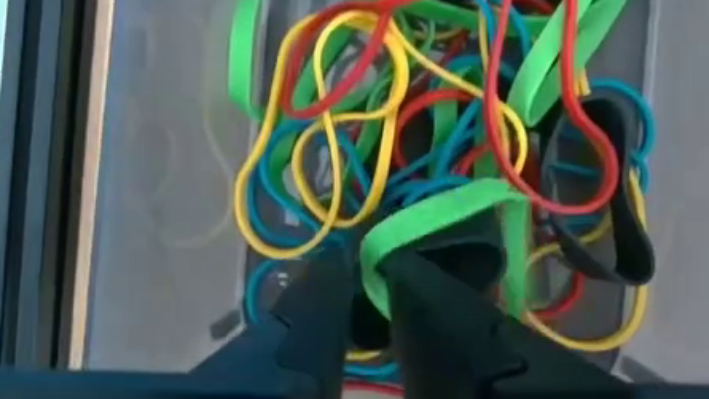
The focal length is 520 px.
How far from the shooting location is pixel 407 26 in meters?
0.143

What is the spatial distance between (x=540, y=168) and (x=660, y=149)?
56 millimetres

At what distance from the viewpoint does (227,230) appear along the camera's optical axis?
171mm

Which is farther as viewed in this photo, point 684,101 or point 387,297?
point 684,101

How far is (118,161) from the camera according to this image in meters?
0.173

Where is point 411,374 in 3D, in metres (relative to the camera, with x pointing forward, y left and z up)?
(0.092, -0.010, -0.030)

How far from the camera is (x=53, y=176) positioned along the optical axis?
171mm

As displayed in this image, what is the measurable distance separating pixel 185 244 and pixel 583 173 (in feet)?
0.413

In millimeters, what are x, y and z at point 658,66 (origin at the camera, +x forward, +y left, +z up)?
(167, -94, 42)

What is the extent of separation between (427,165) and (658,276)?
0.275ft

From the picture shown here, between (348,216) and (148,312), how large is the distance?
0.081m

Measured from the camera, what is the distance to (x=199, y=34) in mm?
172

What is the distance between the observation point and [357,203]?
146 mm

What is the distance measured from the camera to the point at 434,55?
5.75 inches

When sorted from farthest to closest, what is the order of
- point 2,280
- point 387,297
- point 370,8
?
point 2,280 → point 370,8 → point 387,297

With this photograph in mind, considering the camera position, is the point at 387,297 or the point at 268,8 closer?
the point at 387,297

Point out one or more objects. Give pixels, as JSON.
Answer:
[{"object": "wide green band", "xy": [407, 235]}]

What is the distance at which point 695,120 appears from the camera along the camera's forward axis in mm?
167
